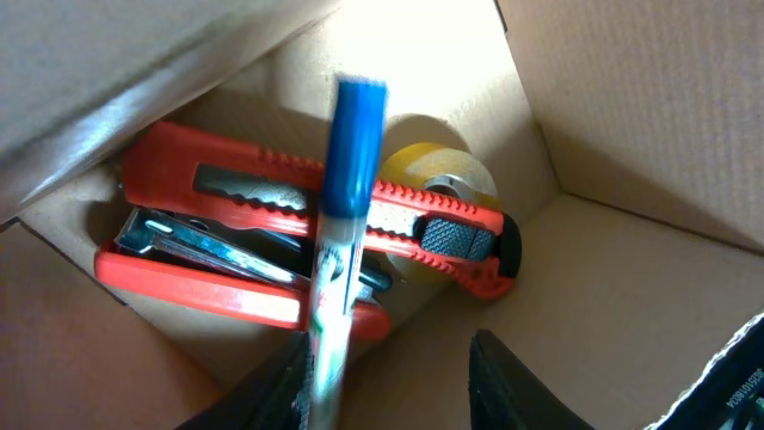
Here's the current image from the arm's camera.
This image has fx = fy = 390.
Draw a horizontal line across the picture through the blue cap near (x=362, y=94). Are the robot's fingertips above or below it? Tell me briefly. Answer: In the picture, the robot's fingertips are below the blue cap near (x=362, y=94).
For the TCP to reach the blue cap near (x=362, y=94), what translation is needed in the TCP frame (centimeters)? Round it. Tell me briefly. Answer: It needs 0 cm left, 6 cm up and 3 cm forward.
